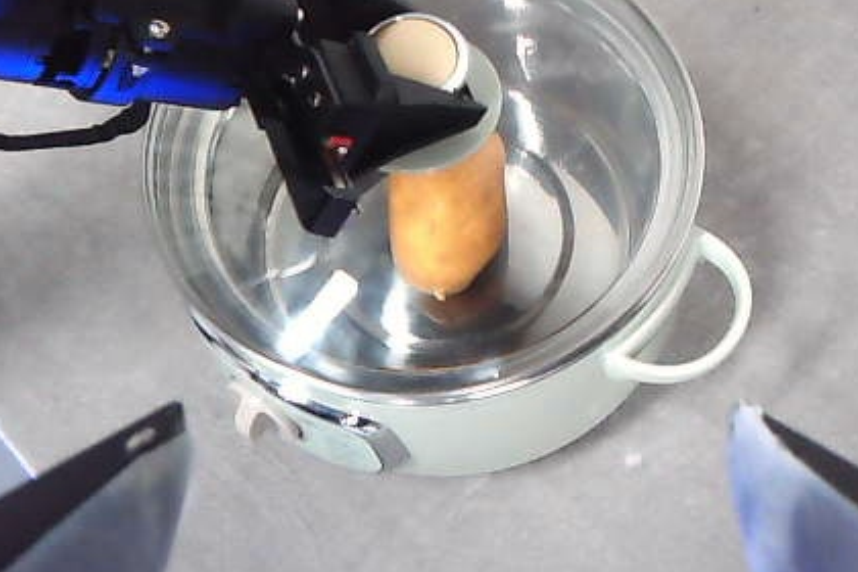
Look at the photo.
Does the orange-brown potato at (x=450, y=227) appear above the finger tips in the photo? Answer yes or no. yes
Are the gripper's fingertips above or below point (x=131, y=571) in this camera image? above
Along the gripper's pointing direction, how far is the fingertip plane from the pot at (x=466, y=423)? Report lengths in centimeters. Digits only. 21.0
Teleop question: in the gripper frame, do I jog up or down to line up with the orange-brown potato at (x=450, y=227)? down
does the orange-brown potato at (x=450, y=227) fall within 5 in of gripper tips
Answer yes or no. no
